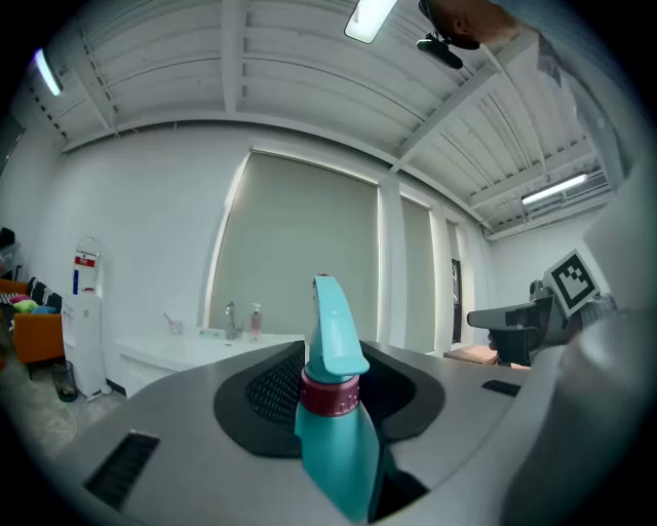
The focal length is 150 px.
### how much farther is the spot at (391,183) compared to the spot at (208,305)
In m, please.
0.690

### Range to the spot at (228,166)? In m, please.
1.106

### Checking: how far is the spot at (234,152) from my camera right now? In m, please.
1.146

### i need the depth for the spot at (276,329)
In m, please.
1.170

